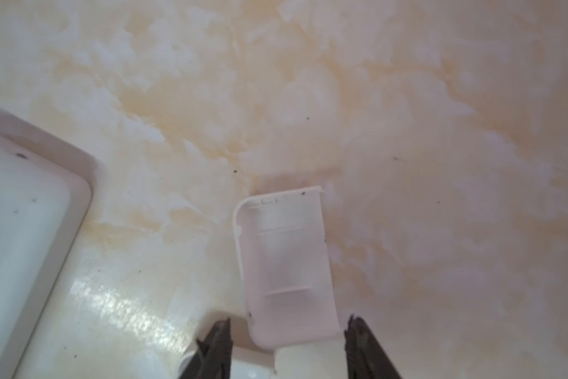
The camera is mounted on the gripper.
The axial distance from the jaws to the small battery cover at pixel <285, 267> is twenty-nine millimetres.
The alignment correction needed for the small battery cover at pixel <285, 267> in the gripper's frame is two millimetres right and zero millimetres up.
